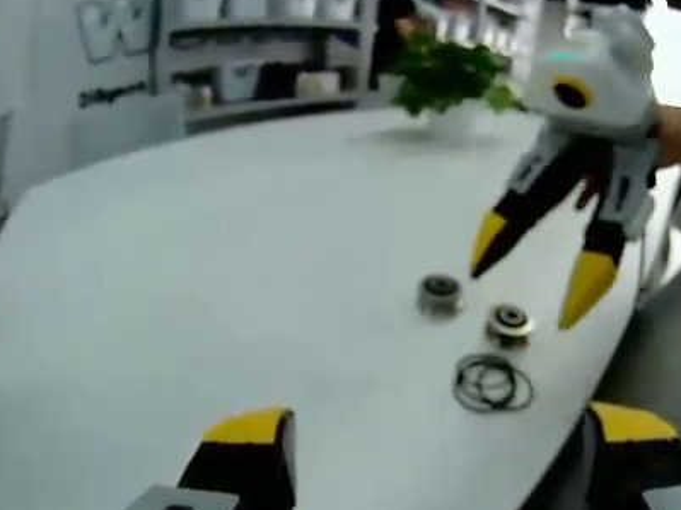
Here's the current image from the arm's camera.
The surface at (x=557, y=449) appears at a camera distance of 183 mm.
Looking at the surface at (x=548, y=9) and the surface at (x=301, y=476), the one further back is the surface at (x=548, y=9).
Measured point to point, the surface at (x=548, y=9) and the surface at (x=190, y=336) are 5675 mm apart.
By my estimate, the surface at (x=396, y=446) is 207 mm from the camera.
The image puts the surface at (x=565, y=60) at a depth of 154 mm.
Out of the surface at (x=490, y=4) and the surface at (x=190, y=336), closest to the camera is the surface at (x=190, y=336).
